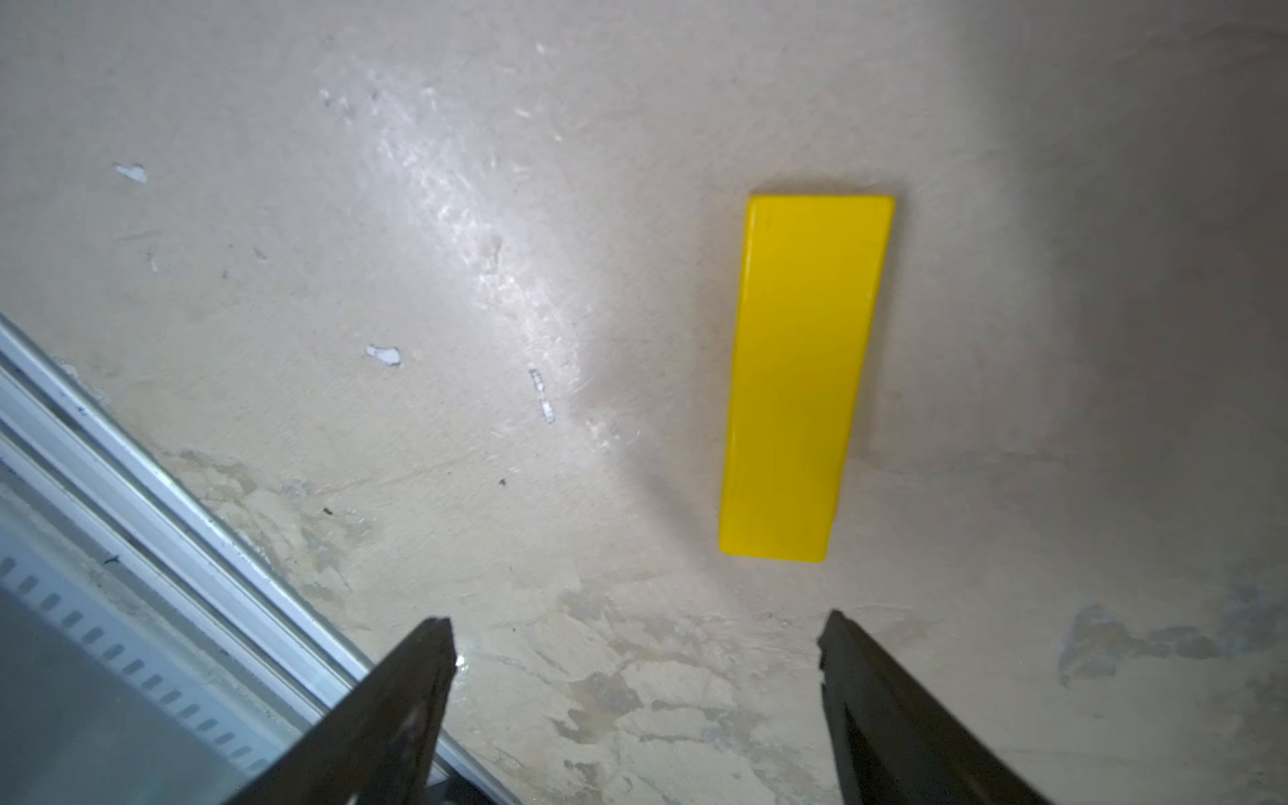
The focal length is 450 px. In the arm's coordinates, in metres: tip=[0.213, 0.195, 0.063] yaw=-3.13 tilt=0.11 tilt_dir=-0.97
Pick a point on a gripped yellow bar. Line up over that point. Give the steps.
Gripped yellow bar: pixel (816, 239)
Where the gripper would land: (651, 502)
Error right in the picture ~ 0.035 m
Error up in the picture ~ 0.077 m
Picture right, in the arm's axes = (cos(yaw), sin(yaw)) = (cos(-3.13), sin(-3.13)) = (-1.000, -0.012)
Picture up, in the arm's axes = (-sin(yaw), cos(yaw)) = (0.012, -1.000)
Move = error right * picture right + error up * picture up = 0.035 * (-1.000, -0.012) + 0.077 * (0.012, -1.000) = (-0.034, -0.077) m
New position = tip + move = (0.213, 0.195) + (-0.034, -0.077) = (0.179, 0.118) m
Length of the move = sqrt((-0.034)**2 + (-0.077)**2) = 0.084 m
Already lined up (within 0.02 m)? 0.084 >= 0.02, so no
